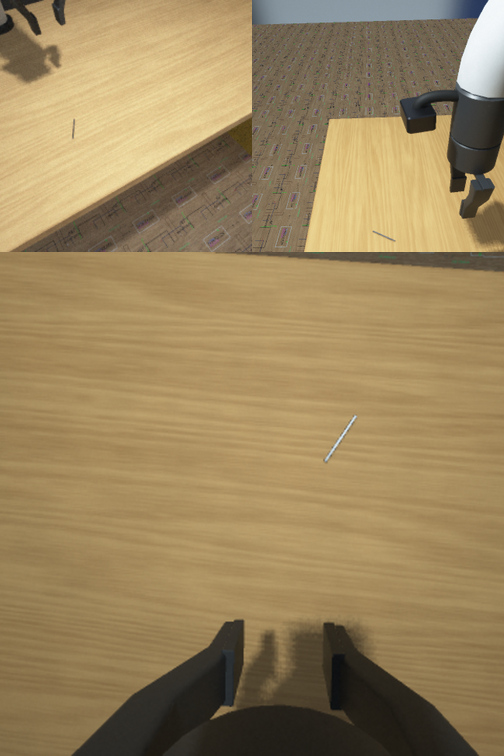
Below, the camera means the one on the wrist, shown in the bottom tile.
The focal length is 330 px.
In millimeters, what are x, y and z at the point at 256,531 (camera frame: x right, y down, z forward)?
(7, 26, 326)

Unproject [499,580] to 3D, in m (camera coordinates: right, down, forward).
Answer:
(0.238, 0.073, 0.294)

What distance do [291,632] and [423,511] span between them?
0.174 metres

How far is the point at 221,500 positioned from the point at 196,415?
0.282 ft

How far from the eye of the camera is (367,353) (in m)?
0.298

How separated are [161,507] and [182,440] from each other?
2.74 inches

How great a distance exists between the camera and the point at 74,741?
0.372 metres

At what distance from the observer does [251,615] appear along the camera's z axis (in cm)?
33.3

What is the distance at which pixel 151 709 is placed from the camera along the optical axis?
10.2 cm

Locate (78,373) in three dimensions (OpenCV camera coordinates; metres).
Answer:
(-0.166, -0.128, 0.340)

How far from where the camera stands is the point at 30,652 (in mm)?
371

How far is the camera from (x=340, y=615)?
1.048 feet

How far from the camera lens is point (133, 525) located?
1.129 ft

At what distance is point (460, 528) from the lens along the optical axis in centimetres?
29.6

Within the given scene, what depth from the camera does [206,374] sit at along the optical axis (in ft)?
1.056
